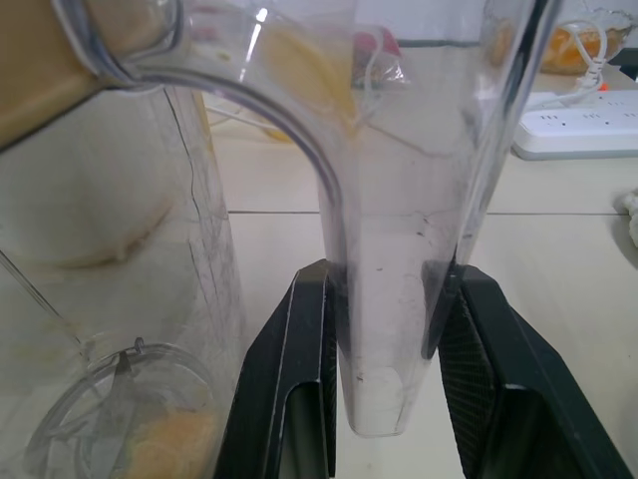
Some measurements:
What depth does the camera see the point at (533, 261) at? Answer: 25.4 centimetres
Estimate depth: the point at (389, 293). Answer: 7.1 centimetres
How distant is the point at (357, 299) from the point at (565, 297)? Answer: 21.7 centimetres
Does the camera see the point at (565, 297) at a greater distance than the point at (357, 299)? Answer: yes
